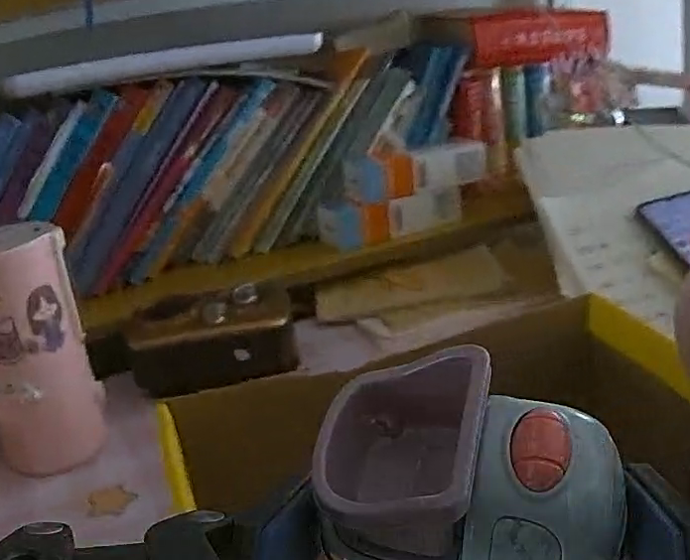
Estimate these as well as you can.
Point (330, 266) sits 0.72 meters from the camera.
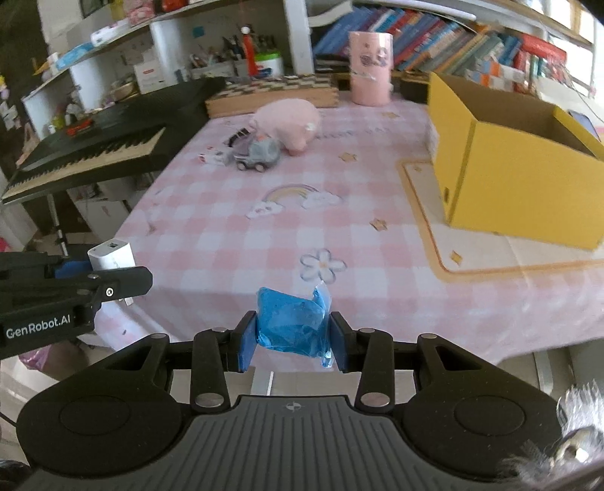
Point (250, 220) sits 0.30 meters from the camera.
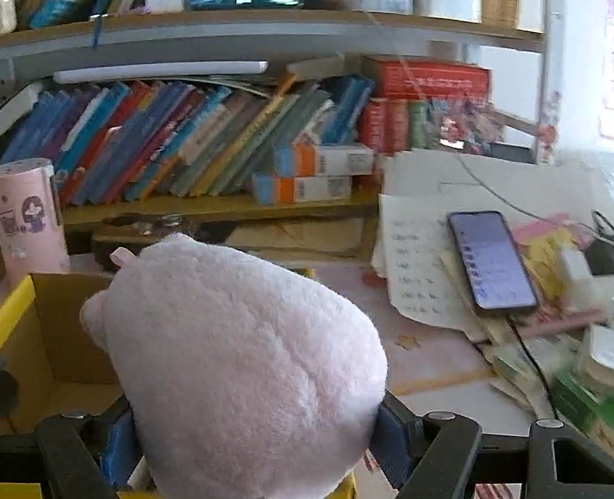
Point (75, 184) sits 0.71 meters from the camera.
